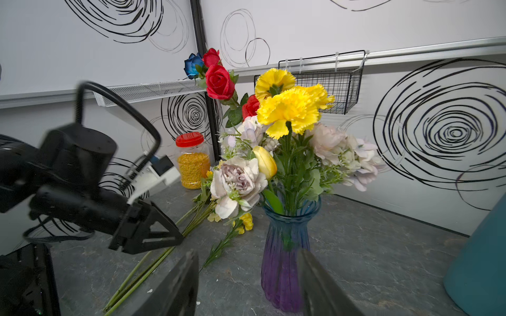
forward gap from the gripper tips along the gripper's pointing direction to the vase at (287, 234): 13.8 cm.
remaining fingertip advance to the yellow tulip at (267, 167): 14.2 cm.
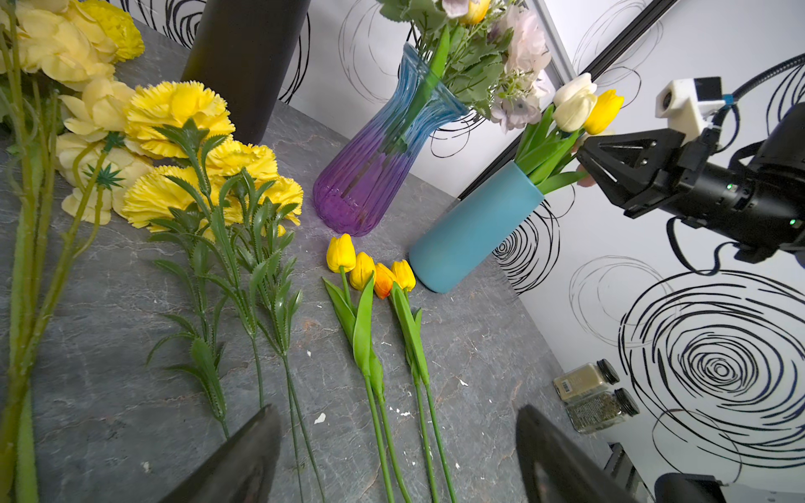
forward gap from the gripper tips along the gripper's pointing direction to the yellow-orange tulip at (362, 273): 23.9 cm.
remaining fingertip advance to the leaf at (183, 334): 9.5 cm.
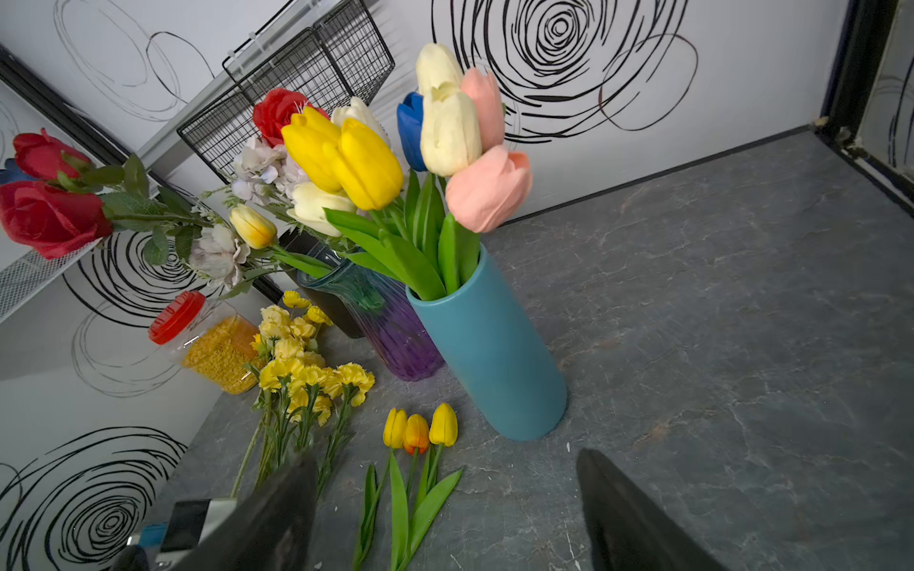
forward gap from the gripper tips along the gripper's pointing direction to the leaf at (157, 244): 23.2 cm.
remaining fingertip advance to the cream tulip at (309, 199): 14.5 cm.
